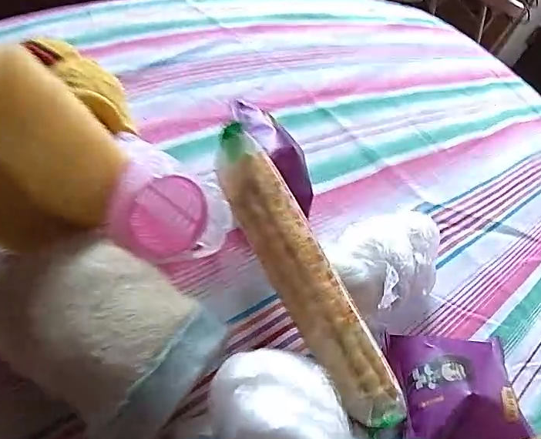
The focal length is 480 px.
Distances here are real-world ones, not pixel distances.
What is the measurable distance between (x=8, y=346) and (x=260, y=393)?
3.43 inches

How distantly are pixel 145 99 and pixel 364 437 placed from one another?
8.80 inches

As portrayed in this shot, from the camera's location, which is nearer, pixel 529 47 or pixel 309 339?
pixel 309 339

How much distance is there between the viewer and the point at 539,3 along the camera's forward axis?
1.700 m

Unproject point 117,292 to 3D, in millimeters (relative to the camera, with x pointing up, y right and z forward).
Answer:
(-21, -46, 137)

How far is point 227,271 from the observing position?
0.664 ft

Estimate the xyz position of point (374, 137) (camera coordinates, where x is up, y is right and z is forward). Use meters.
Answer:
(0.058, 0.069, 0.316)

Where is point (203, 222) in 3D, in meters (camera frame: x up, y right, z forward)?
(-0.001, -0.024, 0.170)

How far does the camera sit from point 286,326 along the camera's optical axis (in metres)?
0.192

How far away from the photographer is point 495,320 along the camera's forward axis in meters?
0.231

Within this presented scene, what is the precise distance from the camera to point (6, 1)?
13.34 inches

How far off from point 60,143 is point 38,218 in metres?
0.026

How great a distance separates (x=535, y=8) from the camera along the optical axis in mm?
1692

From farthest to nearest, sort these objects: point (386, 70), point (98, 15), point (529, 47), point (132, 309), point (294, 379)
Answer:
point (529, 47)
point (386, 70)
point (98, 15)
point (132, 309)
point (294, 379)

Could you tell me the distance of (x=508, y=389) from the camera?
0.540 feet

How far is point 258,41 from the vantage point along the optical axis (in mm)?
362

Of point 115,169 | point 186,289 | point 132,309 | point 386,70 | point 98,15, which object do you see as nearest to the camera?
point 132,309

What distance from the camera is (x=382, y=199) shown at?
271mm

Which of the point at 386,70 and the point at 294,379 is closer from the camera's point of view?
the point at 294,379

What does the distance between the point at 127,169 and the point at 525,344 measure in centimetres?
21.6

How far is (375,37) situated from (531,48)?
2.095 metres

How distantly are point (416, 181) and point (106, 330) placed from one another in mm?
225

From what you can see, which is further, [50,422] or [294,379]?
[50,422]
